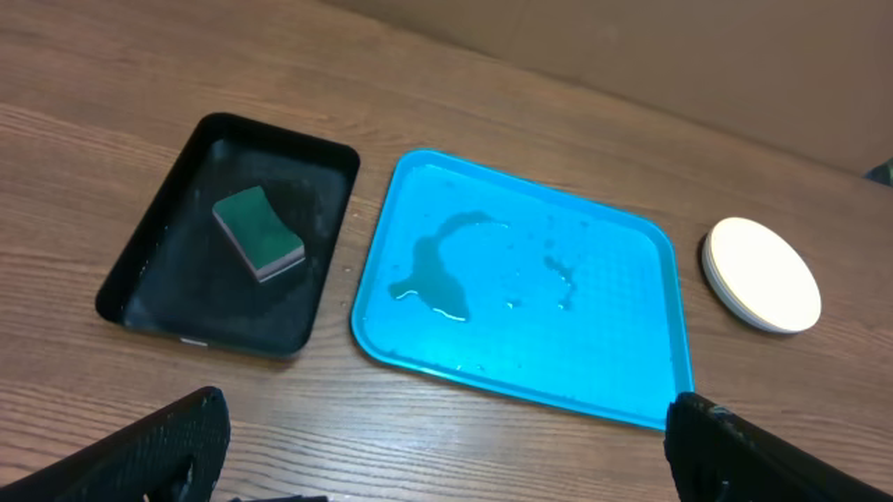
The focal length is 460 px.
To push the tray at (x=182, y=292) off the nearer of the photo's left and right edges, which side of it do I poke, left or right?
right
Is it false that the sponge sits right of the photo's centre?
yes
